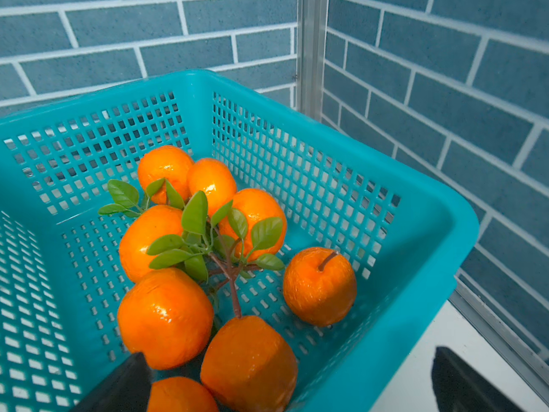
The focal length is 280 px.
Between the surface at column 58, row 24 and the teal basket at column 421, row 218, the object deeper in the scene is the surface at column 58, row 24.
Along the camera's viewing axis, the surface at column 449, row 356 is 85 millimeters out.
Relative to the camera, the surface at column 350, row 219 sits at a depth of 238 millimeters.
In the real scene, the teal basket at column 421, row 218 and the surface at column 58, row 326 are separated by 278 millimeters, point to point.
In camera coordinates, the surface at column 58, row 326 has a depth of 224 millimeters.
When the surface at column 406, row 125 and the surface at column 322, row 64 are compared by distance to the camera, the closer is the surface at column 406, row 125.
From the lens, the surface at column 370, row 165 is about 210 millimeters away.
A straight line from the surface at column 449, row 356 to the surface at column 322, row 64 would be 430 millimeters long.
